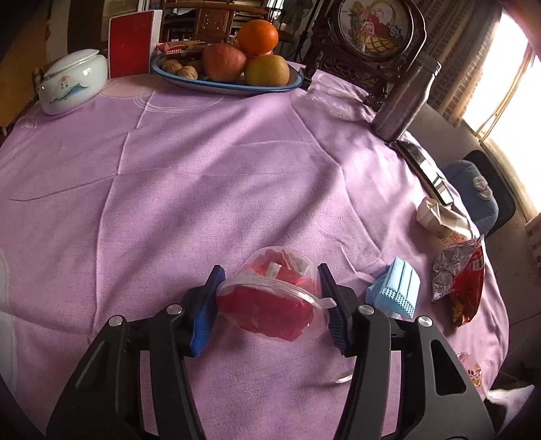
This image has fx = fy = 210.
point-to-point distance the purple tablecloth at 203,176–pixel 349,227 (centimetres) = 14
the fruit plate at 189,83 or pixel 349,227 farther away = fruit plate at 189,83
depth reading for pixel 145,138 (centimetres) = 18
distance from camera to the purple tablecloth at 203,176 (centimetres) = 17
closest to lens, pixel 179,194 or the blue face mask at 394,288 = blue face mask at 394,288
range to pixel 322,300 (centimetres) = 9
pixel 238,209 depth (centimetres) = 16
